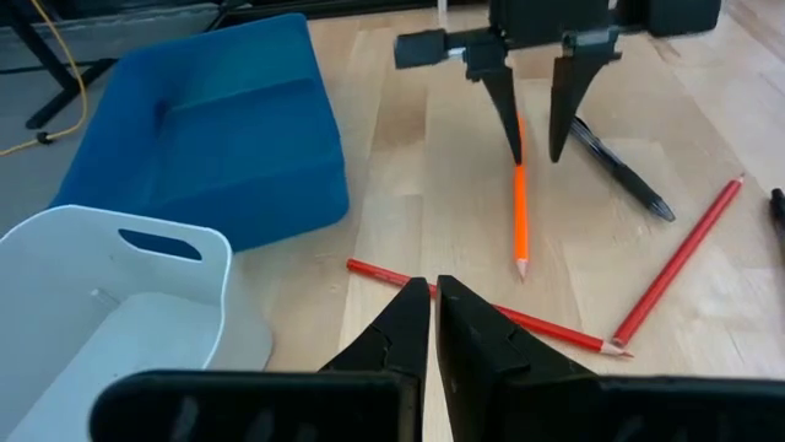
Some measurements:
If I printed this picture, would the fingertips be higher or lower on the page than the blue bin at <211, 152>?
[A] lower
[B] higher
A
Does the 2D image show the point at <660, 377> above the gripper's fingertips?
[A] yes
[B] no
B
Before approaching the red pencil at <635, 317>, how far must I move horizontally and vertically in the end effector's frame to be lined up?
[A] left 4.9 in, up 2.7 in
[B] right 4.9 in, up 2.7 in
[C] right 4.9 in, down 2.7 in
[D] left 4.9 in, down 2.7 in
C
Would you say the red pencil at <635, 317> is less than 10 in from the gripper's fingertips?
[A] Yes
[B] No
A
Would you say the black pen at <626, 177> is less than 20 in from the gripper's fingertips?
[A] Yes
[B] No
A
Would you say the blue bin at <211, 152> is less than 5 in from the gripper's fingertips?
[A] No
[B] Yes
A
